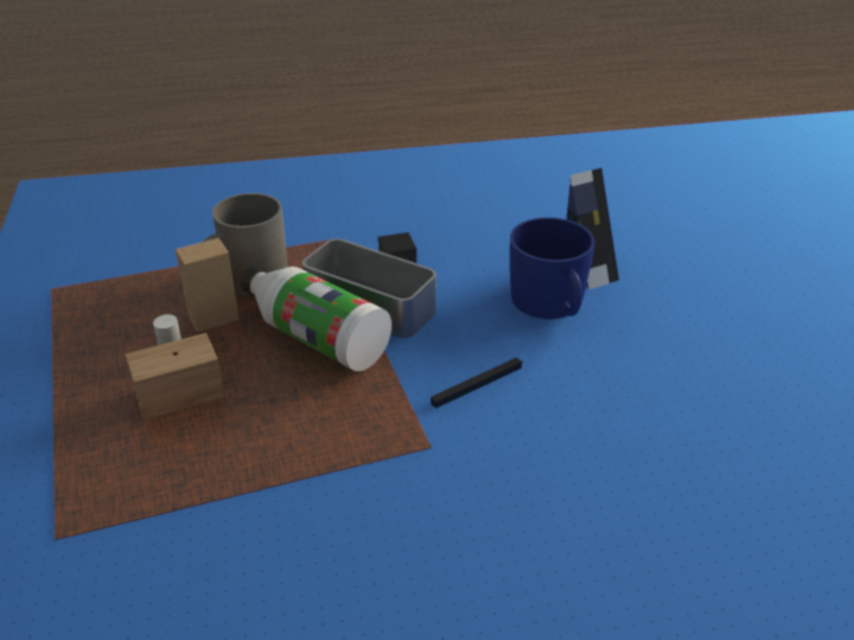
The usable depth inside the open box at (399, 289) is 47 mm.
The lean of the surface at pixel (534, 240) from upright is 3 degrees.
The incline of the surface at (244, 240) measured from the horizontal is 90 degrees.
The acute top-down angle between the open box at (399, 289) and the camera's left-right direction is 31 degrees.
